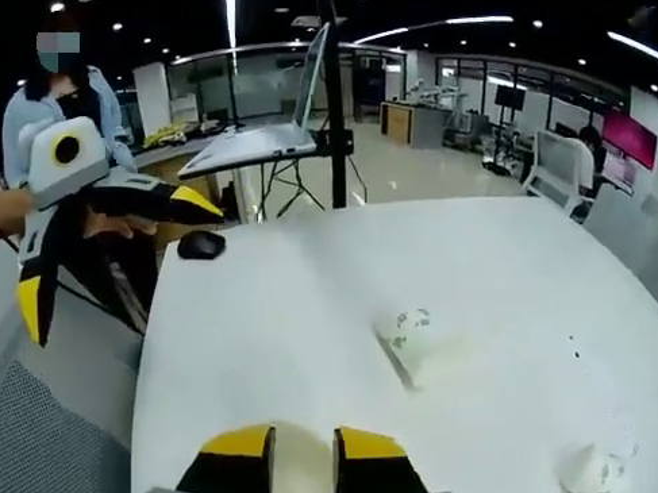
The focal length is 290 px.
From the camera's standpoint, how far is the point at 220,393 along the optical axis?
25.9 cm

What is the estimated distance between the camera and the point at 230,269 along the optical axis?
450 mm

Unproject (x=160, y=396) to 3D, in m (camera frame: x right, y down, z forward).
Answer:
(-0.191, 0.165, 0.247)

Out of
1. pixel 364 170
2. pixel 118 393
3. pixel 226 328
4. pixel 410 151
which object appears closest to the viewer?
pixel 118 393

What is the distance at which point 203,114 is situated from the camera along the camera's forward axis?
5444 mm

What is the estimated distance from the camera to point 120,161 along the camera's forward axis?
834mm

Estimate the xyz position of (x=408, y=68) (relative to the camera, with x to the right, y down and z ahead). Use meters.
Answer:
(1.905, -4.194, 5.482)

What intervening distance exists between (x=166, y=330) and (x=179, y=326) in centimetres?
1.9

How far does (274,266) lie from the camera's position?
454mm

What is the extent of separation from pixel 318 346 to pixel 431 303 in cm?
17.5

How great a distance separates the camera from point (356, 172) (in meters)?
3.344

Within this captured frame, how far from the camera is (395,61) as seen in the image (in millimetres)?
5368

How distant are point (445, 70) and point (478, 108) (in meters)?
1.265

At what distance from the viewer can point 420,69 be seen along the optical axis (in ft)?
17.867

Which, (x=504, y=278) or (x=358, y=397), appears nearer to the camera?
(x=358, y=397)

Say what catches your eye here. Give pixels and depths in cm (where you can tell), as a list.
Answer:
- stand [338, 143]: 65.9 cm
- grey mesh chair [30, 457]
- black mouse [200, 245]: 48.3 cm

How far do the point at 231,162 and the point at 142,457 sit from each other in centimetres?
49.8

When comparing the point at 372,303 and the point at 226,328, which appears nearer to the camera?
the point at 226,328
